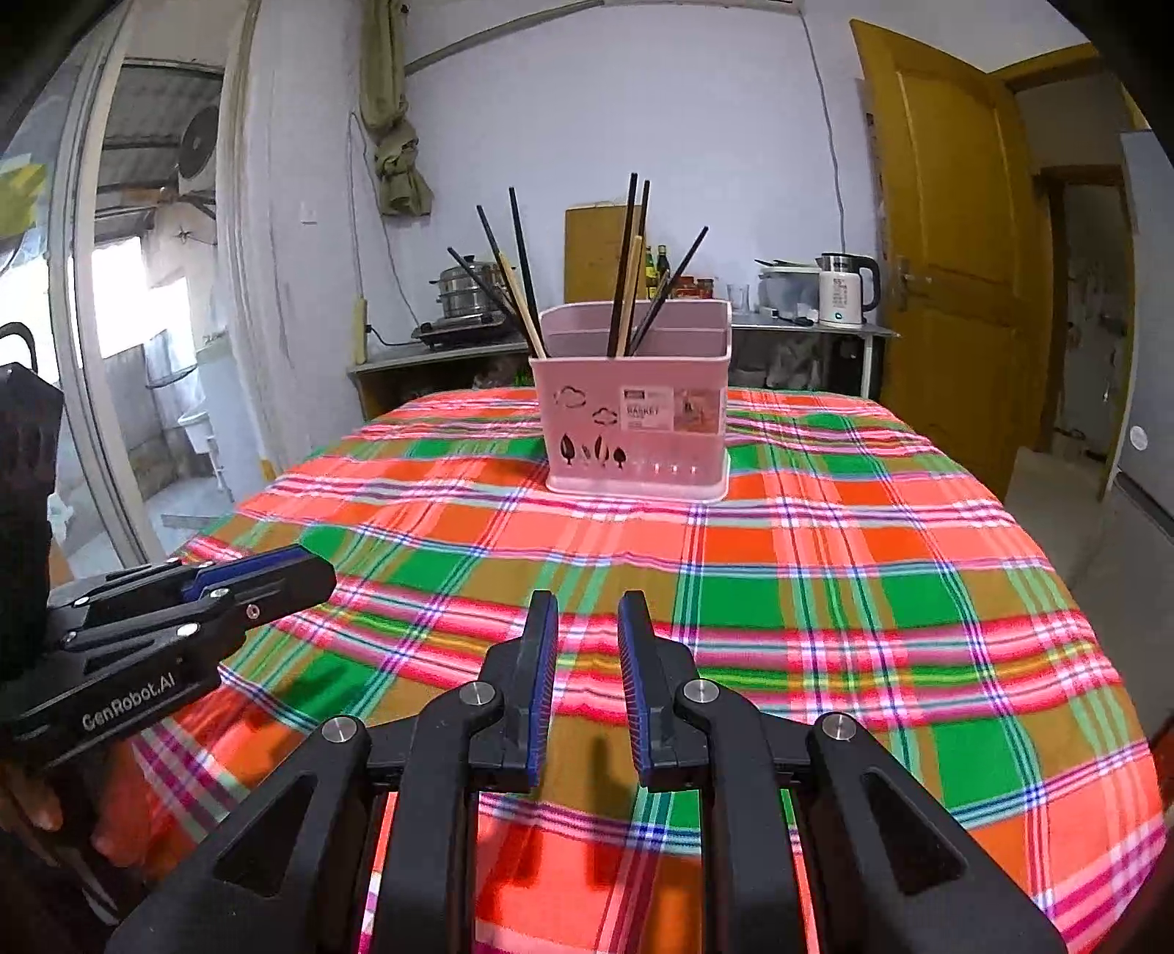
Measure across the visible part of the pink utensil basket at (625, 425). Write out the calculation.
Actual span: about 13.8 cm
Edge pixels: (538, 401), (726, 401)
Span in pixels = 726 - 538 = 188 px
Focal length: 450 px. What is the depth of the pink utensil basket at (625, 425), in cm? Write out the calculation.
Distance from the camera = focal length * actual span / span in pixels = 450 * 13.8 / 188 = 33.0 cm
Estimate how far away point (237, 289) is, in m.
0.973
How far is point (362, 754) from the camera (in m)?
0.061
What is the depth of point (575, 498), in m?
0.349
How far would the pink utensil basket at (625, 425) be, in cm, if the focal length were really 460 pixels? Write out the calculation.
Distance from the camera = focal length * actual span / span in pixels = 460 * 13.8 / 188 = 33.8 cm
